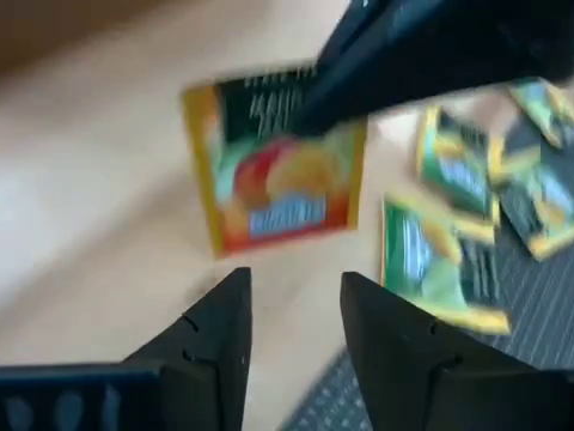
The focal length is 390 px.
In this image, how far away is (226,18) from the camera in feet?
0.78

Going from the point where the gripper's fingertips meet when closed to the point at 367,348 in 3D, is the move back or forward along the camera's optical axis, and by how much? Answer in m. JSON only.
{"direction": "back", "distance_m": 0.024}

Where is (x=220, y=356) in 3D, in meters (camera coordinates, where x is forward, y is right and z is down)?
(0.062, -0.011, 0.023)

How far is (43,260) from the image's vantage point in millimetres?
141

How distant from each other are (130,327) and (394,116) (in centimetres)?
20.2

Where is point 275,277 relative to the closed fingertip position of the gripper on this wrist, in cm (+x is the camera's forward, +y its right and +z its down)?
(6.6, -1.0, 0.8)

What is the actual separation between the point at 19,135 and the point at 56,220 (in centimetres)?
4.2

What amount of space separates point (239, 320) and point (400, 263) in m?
0.14

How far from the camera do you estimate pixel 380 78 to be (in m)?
0.12

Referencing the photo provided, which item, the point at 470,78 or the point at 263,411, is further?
the point at 263,411

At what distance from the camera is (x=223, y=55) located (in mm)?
222

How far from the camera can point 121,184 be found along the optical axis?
165 mm

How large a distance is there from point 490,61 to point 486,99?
216 millimetres

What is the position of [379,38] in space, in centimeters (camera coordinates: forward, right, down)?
(11.8, 2.8, -5.3)

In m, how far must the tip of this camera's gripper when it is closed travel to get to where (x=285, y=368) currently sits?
0.07

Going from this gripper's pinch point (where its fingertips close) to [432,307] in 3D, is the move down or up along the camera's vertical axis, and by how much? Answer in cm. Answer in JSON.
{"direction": "down", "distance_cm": 2.6}

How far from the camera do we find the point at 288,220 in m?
0.16

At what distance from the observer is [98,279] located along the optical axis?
0.15 meters

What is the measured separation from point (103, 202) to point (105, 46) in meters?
0.09

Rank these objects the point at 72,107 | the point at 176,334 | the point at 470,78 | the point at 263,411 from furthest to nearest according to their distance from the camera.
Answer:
the point at 72,107
the point at 263,411
the point at 470,78
the point at 176,334

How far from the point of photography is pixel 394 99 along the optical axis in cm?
12.8

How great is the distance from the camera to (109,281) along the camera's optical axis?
14.7 centimetres

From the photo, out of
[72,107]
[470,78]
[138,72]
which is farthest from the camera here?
[138,72]

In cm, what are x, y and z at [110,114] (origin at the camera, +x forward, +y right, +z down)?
(17.8, -8.3, -4.8)

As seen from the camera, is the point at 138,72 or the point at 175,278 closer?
the point at 175,278

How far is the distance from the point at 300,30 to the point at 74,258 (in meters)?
0.20

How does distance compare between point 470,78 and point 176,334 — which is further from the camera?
point 470,78
